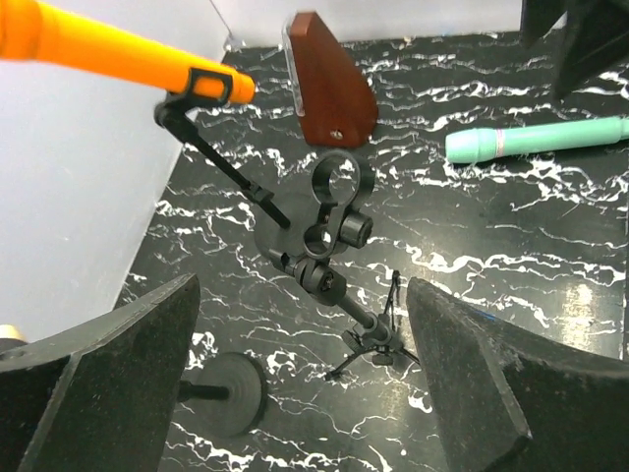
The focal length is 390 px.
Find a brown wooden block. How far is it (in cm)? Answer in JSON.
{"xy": [329, 84], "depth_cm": 52.1}
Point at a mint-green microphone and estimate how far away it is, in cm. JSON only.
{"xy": [536, 140], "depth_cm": 49.2}
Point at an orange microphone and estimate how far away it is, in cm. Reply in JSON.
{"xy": [108, 53], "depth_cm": 26.7}
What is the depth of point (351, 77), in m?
0.55
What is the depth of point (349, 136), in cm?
59.5
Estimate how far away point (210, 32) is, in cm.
78.4
